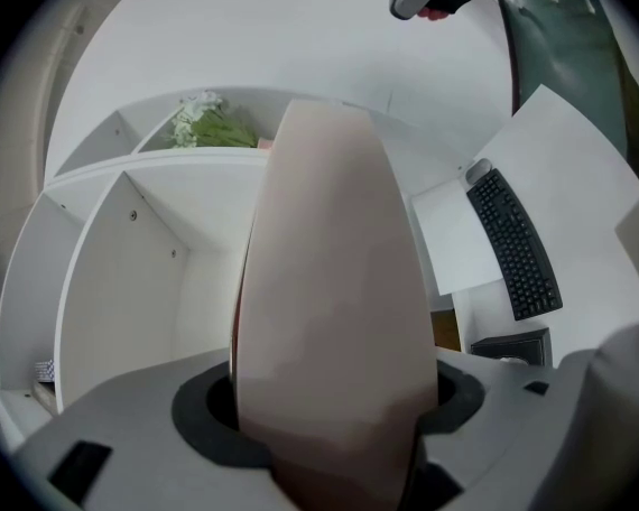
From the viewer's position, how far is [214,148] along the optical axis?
17.2 cm

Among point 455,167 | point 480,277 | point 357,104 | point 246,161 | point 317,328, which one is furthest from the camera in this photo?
point 455,167

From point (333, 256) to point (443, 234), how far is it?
0.589 metres

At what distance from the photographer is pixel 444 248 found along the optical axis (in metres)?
0.470

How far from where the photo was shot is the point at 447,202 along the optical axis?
1.604ft

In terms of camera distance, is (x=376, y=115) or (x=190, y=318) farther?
(x=376, y=115)

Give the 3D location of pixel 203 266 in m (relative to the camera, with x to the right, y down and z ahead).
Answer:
(-0.251, 0.022, 0.329)

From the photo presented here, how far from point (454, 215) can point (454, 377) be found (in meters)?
0.609

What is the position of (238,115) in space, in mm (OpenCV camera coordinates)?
(-203, -341, 327)

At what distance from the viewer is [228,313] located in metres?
0.307

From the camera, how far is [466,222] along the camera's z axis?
42.9 centimetres

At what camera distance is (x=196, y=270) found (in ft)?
1.057

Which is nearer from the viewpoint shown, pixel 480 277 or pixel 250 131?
pixel 250 131

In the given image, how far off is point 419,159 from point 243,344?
623mm

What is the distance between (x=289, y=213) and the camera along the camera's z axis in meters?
0.070

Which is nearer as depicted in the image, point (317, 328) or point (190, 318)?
point (317, 328)

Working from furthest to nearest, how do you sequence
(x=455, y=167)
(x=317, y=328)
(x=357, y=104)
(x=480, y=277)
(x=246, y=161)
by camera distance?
(x=455, y=167) → (x=480, y=277) → (x=357, y=104) → (x=246, y=161) → (x=317, y=328)

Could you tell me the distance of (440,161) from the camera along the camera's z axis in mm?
438

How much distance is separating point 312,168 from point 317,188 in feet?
0.047

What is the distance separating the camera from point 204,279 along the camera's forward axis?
0.320m

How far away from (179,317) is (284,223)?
0.368m

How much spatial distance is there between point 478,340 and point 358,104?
74.9 cm

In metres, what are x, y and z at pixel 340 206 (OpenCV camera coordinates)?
(0.009, -0.022, 0.073)
